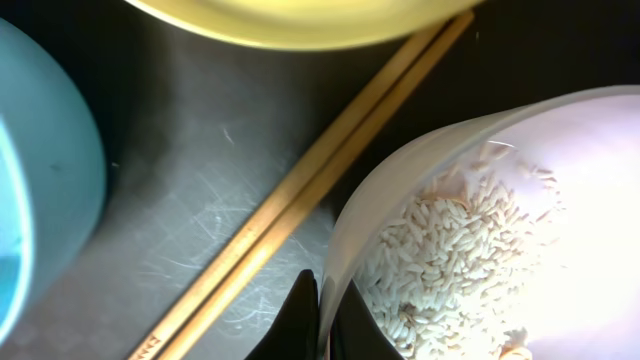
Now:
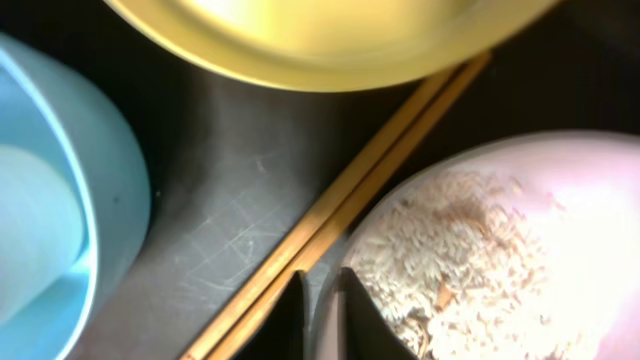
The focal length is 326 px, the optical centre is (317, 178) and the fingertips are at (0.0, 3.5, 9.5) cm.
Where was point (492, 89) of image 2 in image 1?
[474, 53]
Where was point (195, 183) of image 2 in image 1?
[155, 154]
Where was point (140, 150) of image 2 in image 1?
[92, 116]
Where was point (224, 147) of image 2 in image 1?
[186, 114]
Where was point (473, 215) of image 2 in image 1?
[456, 190]
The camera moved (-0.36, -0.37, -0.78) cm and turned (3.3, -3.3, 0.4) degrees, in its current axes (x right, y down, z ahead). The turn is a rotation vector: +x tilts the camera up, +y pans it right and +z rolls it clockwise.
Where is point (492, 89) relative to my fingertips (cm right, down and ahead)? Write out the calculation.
Same point in image 1: (474, 53)
Lens distortion: small
Without the rotation = (474, 53) rotated by (-3.3, 3.3, -0.4) degrees = (493, 70)
Disparity in y = 70 - 89 = -19 px
Pixels from centre = 70 - 178 = -108 px
Depth = (focal length * move down - pixels from centre * move ahead) / disparity = (326 * (-0.37) - (-108) * (-0.78)) / (-19) = (-120.62 - 84.24) / (-19) = -204.86 / (-19) = 10.8 cm
Right of the camera = (x - centre x) * depth / focal length = (492 - 317) * 10.8 / 326 = 5.8 cm
Down from the camera = (y - centre y) * depth / focal length = (89 - 178) * 10.8 / 326 = -2.9 cm
Offset = (right, down, depth) - fingertips = (5.8, -2.9, 10.8) - (0.0, 3.5, 9.5) = (5.8, -6.4, 1.3) cm
Would the fingertips close on that exact spot? no
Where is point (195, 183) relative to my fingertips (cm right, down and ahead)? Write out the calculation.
Same point in image 1: (155, 154)
Lens distortion: small
Without the rotation = (155, 154) rotated by (-3.3, 3.3, -0.4) degrees = (178, 174)
Disparity in x = 178 - 195 = -17 px
Pixels from centre = 178 - 317 = -139 px
Depth = (focal length * move right - pixels from centre * move ahead) / disparity = (326 * (-0.36) - (-139) * (-0.78)) / (-17) = (-117.36 - 108.42) / (-17) = -225.78 / (-17) = 13.3 cm
Right of the camera = (x - centre x) * depth / focal length = (195 - 317) * 13.3 / 326 = -5.0 cm
Down from the camera = (y - centre y) * depth / focal length = (183 - 178) * 13.3 / 326 = 0.2 cm
Offset = (right, down, depth) - fingertips = (-5.0, 0.2, 13.3) - (0.0, 3.5, 9.5) = (-5.0, -3.3, 3.8) cm
Would the fingertips close on that exact spot? no
